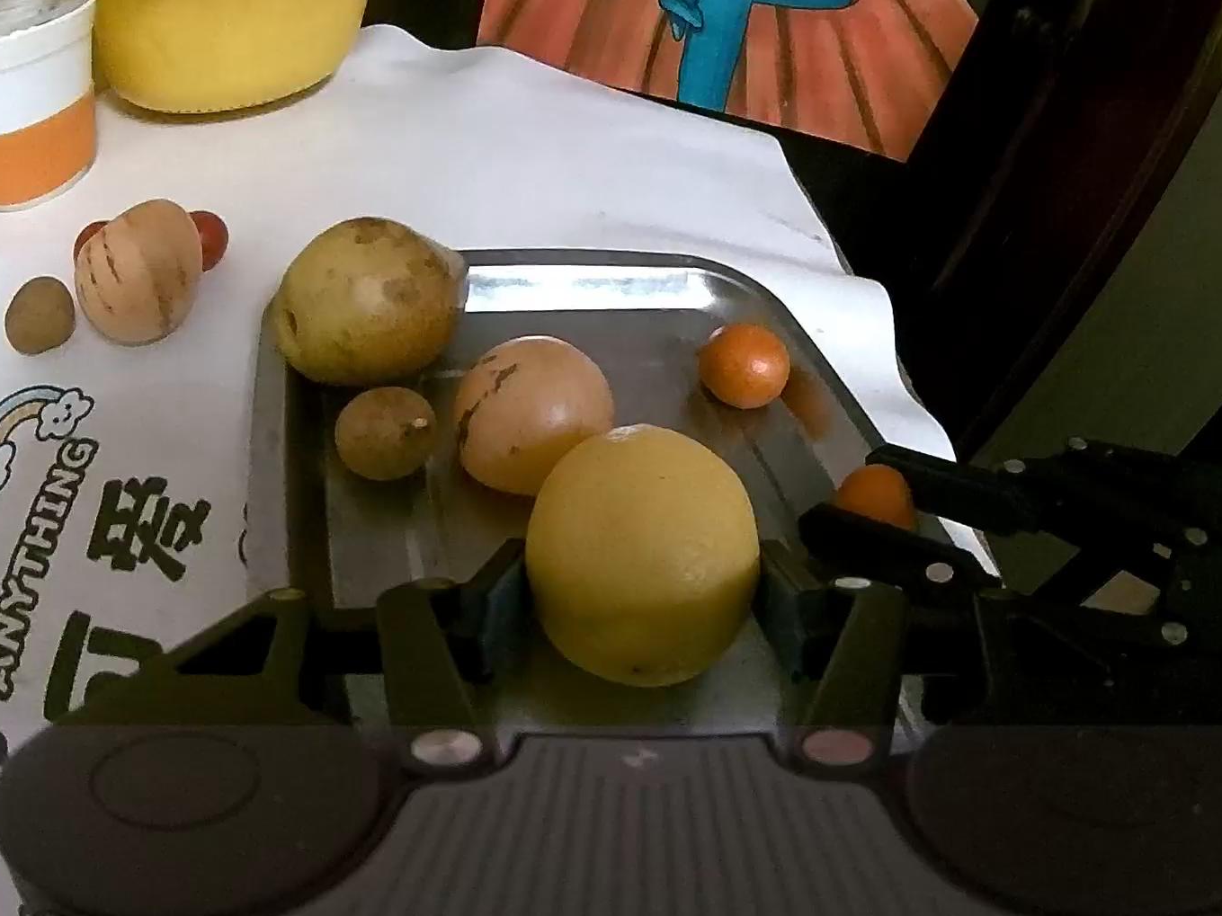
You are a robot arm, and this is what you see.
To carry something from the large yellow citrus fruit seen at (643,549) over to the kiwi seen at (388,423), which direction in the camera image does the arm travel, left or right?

left

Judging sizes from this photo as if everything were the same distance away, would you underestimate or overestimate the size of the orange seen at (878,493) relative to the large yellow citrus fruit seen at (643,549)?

underestimate

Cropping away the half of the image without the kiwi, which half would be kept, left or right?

left

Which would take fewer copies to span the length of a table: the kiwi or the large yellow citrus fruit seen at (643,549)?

the large yellow citrus fruit

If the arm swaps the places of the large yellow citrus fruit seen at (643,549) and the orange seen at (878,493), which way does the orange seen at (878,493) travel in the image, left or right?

left

